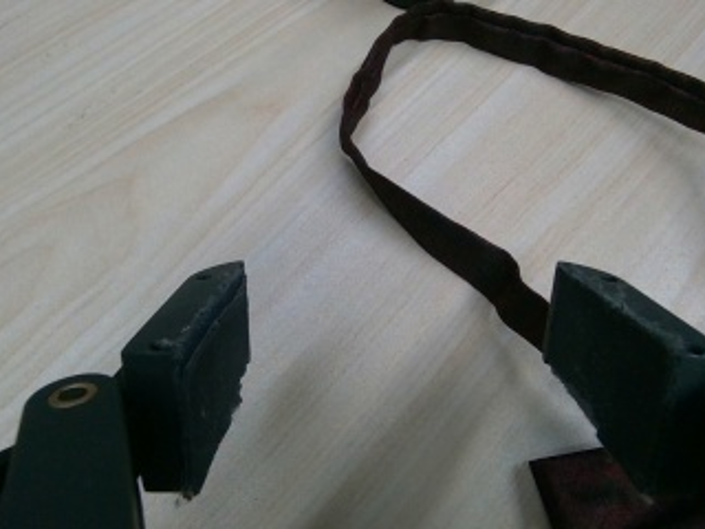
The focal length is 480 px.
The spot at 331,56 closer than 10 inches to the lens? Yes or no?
Yes
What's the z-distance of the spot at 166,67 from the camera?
6.7 inches
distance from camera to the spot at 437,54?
6.8 inches
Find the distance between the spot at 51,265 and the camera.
5.4 inches
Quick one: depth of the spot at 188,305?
3.2 inches
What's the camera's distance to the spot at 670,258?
5.4 inches
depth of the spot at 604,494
4.3 inches
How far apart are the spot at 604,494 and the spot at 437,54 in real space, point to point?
5.8 inches
